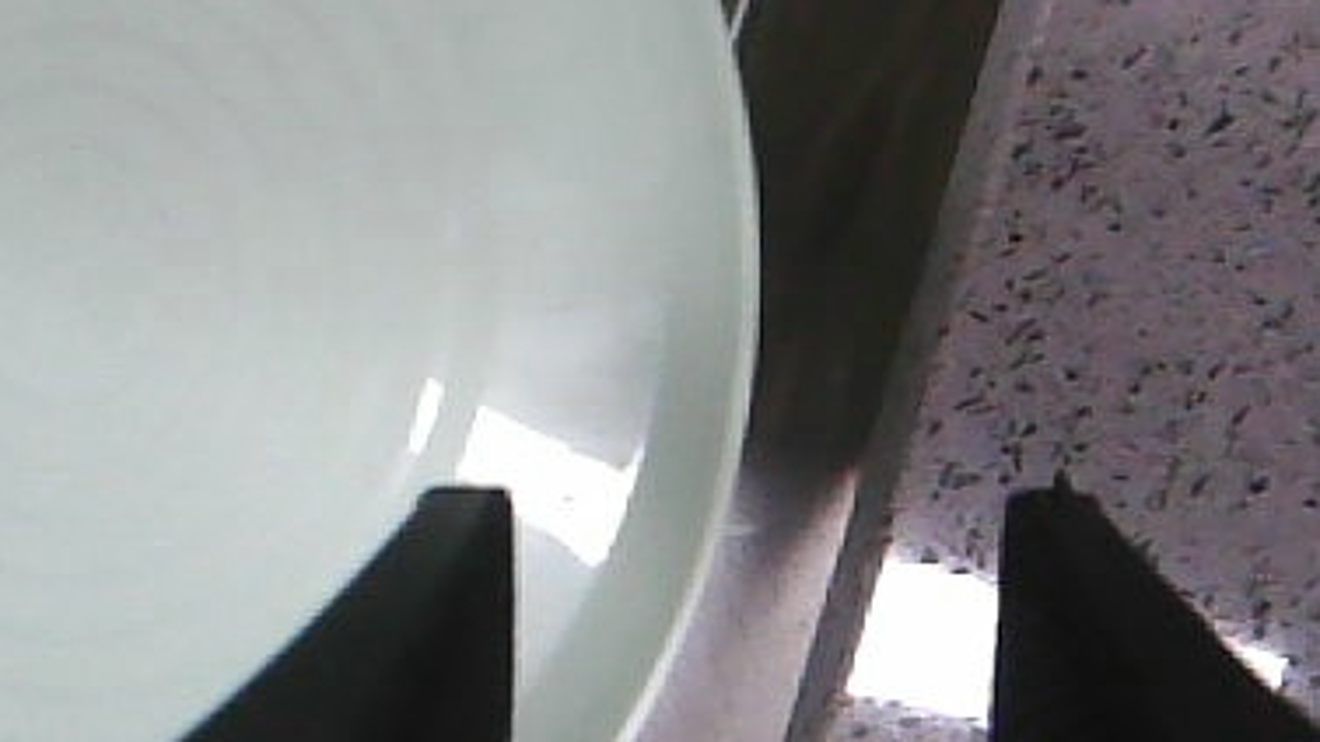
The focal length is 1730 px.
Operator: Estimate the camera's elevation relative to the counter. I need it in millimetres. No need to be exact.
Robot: It's 185 mm up.
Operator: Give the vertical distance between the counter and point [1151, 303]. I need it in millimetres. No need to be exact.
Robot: It's 0 mm up.
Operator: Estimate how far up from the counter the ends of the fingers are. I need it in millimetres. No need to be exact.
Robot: The drop is 68 mm.
